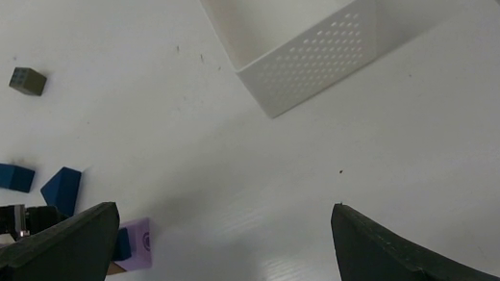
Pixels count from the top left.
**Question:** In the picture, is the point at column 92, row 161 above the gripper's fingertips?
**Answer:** Yes.

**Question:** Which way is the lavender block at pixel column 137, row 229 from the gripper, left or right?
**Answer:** Left, that's it.

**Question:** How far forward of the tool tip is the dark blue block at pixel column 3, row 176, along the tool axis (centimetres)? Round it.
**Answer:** Around 20 centimetres to go.

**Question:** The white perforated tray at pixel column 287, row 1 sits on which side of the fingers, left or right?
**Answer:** Confirmed: right.

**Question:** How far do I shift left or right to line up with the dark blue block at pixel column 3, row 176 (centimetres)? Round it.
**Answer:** About 28 centimetres to the left, I think.

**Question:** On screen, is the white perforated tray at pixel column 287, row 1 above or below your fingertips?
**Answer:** The white perforated tray at pixel column 287, row 1 appears above the fingertips in the picture.

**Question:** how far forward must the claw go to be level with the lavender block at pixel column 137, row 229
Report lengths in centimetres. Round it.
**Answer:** About 11 centimetres along the axis.

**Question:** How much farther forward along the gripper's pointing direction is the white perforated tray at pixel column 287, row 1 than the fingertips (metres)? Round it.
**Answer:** Approximately 0.32 metres.

